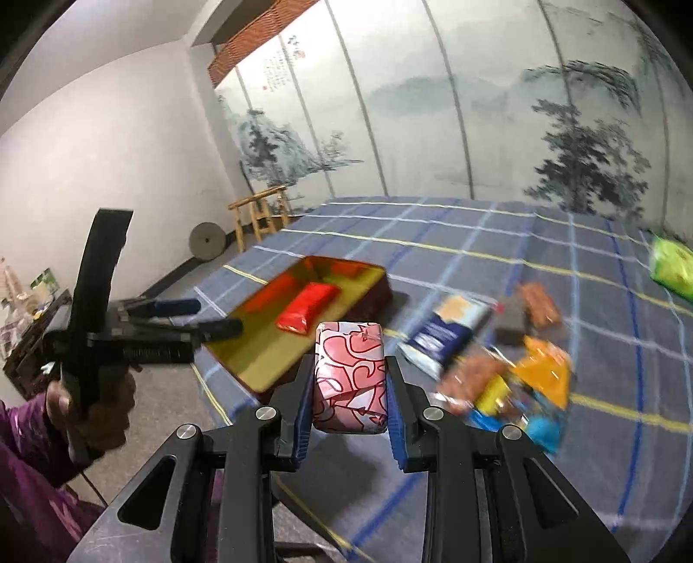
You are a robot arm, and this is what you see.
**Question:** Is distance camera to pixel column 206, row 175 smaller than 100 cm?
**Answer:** no

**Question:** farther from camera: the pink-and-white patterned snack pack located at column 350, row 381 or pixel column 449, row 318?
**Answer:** pixel column 449, row 318

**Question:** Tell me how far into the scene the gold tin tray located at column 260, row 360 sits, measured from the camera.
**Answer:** about 35.2 cm

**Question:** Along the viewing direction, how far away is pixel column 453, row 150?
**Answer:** about 100.8 cm

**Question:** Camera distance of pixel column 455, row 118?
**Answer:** about 89.8 cm

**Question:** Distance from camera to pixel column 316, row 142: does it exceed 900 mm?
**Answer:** yes

